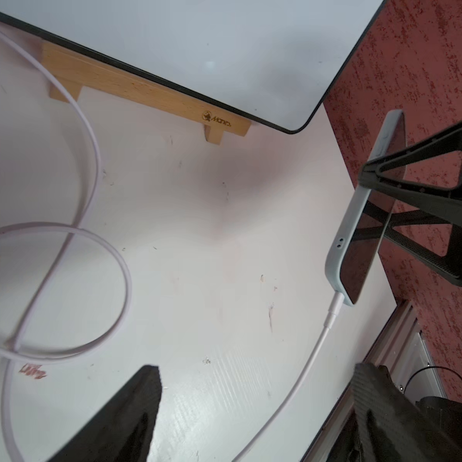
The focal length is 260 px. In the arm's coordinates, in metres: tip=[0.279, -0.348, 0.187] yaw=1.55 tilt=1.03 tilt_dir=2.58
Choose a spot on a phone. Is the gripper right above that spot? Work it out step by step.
Phone: at (366, 225)
Going straight down, the gripper lands at: (123, 350)
Offset right in the picture ≈ 0.113 m
Offset up in the picture ≈ 0.084 m
Picture right, in the arm's axes = (cos(yaw), sin(yaw)) = (cos(1.55), sin(1.55)) = (0.021, 1.000)
Picture up, in the arm's axes = (-sin(yaw), cos(yaw)) = (-1.000, 0.021)
Move = offset right × picture right + offset up × picture up = 0.113 × (0.021, 1.000) + 0.084 × (-1.000, 0.021) = (-0.082, 0.115) m
Goal = tip + move = (0.279, -0.348) + (-0.082, 0.115) = (0.197, -0.233) m
Length of the move = √((-0.082)² + 0.115²) = 0.141 m
Lined up (within 0.02 m)? 0.141 ≥ 0.02, so no
